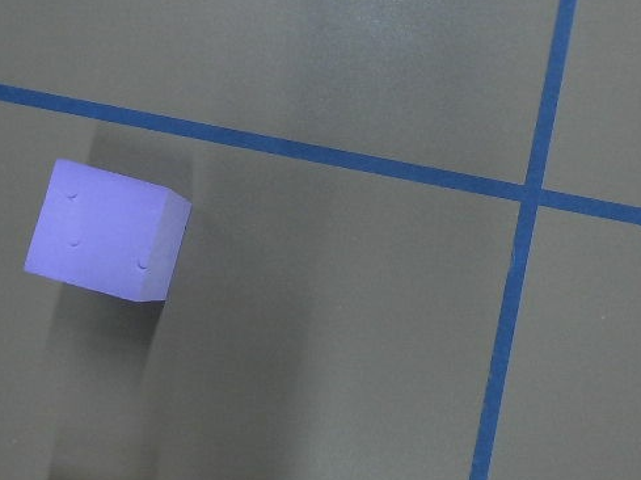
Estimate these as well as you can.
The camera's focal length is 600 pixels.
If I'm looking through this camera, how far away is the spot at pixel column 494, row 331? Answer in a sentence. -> The range from the camera to the spot at pixel column 494, row 331 is 14 in.
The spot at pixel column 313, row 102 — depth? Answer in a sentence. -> The distance between the lens and the spot at pixel column 313, row 102 is 15 in.
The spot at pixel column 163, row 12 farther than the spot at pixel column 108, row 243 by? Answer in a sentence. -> Measured from the camera, the spot at pixel column 163, row 12 sits behind the spot at pixel column 108, row 243 by 3 in.
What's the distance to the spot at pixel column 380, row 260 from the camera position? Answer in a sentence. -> Measured from the camera, the spot at pixel column 380, row 260 is 14 in away.
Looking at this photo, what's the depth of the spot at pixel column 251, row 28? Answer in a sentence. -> The spot at pixel column 251, row 28 lies at roughly 15 in from the camera.
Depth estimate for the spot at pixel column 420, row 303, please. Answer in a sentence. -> The camera depth at the spot at pixel column 420, row 303 is 14 in.
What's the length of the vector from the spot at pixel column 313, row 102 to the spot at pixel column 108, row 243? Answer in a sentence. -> The spot at pixel column 108, row 243 lies at a distance from the spot at pixel column 313, row 102 of about 6 in.
